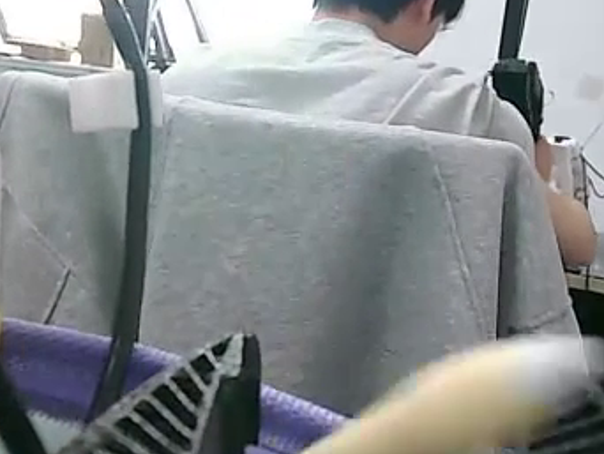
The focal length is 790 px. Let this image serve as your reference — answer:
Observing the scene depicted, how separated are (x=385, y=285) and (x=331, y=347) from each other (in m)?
0.055

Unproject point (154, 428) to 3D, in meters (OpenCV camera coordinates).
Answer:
(-0.020, 0.027, 0.108)

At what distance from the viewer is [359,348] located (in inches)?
20.79

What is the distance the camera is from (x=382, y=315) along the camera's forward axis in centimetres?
52.9

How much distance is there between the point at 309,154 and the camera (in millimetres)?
549

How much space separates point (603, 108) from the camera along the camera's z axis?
181.2cm

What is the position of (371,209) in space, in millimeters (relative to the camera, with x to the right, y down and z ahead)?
(48, -12, 540)

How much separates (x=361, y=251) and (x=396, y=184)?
0.170 feet

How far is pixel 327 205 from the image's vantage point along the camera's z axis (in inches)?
21.51

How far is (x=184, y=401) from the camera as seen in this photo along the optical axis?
0.115m

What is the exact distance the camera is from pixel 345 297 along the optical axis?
1.757 ft

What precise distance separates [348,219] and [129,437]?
440 mm

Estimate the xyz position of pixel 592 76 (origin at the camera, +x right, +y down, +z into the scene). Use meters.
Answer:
(0.676, -0.350, 1.820)

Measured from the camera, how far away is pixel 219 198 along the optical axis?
0.566 metres

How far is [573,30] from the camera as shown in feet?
6.017

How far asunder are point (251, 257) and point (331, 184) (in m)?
0.075
